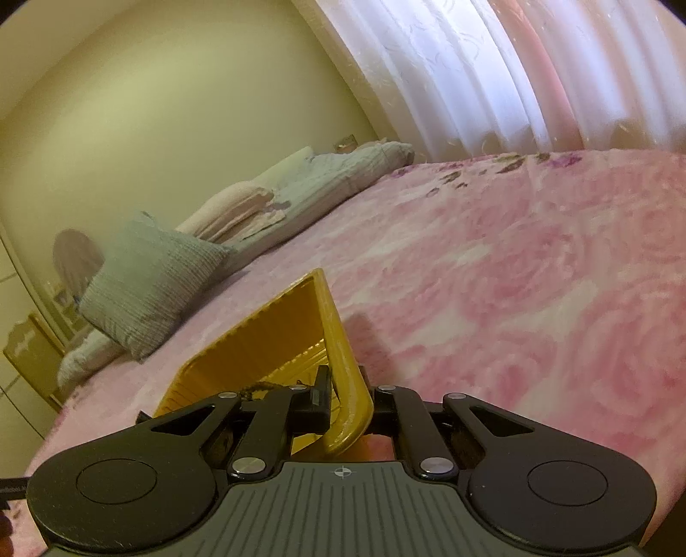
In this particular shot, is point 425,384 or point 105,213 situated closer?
point 425,384

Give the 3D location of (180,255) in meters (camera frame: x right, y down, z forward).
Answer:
(-0.443, -0.109, 0.788)

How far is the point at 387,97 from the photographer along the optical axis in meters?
1.61

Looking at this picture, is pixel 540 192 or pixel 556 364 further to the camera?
pixel 540 192

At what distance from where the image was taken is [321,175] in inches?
42.94

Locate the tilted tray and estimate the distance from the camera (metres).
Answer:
[338,363], 0.127 metres

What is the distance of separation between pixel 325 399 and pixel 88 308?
3.344 feet

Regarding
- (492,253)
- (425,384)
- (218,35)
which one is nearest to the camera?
(425,384)

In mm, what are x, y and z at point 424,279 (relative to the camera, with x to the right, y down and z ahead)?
(87, -18, 337)

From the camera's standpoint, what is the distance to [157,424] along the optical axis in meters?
0.07

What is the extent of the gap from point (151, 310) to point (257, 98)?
1801mm

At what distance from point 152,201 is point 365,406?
228.6 centimetres

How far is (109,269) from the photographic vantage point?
0.77 metres

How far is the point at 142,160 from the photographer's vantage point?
1.73m

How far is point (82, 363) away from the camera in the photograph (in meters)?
0.88

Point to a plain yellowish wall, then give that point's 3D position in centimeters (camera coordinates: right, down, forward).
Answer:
[172, 112], at (-116.9, -125.5, 169.5)

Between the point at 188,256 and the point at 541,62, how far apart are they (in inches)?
48.85

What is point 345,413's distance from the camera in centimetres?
9.2

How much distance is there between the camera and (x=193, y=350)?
57.2cm
